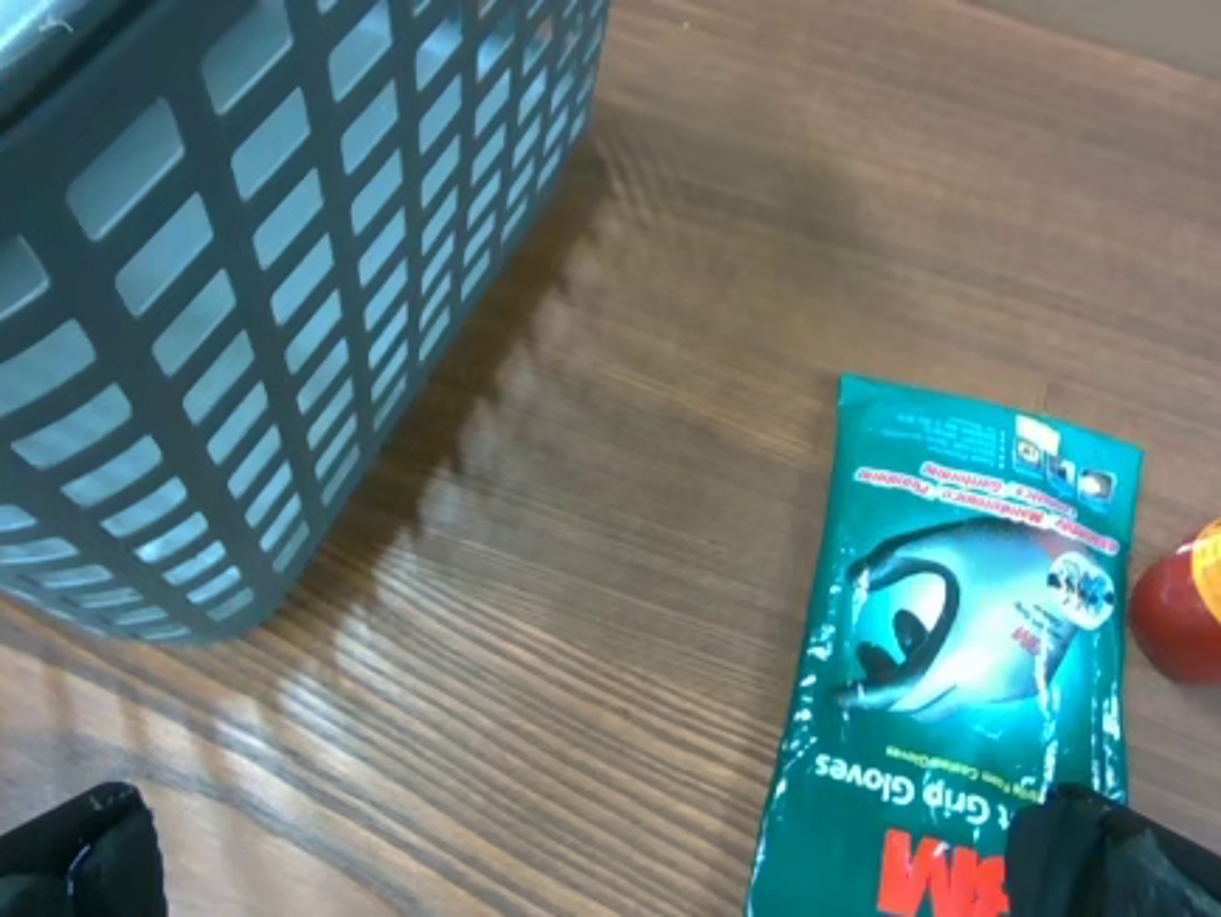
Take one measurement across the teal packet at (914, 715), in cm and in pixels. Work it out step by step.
True span ≈ 12.9 cm
Opposite edges: (793, 693), (1122, 754)
Span in the image = sqrt((1122 - 793)^2 + (754 - 693)^2) = 335 px
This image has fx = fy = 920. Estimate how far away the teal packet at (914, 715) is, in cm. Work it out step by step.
Depth = focal length * true span / span in the image = 920 * 12.9 / 335 = 35.4 cm
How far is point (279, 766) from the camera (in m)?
0.346
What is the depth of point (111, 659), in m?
0.360
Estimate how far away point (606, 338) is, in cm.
44.4
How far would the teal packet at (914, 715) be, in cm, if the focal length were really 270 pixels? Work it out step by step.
Depth = focal length * true span / span in the image = 270 * 12.9 / 335 = 10.4 cm
